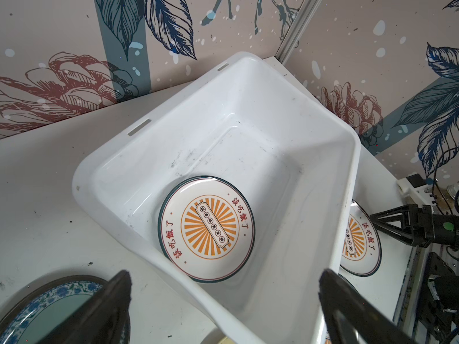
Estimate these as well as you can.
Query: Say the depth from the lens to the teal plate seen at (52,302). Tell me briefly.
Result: Close to 0.255 m.
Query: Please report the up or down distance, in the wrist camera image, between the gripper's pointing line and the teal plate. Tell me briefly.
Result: 0.176 m down in the wrist view.
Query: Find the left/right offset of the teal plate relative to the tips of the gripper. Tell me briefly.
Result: Something like 0.225 m to the left.
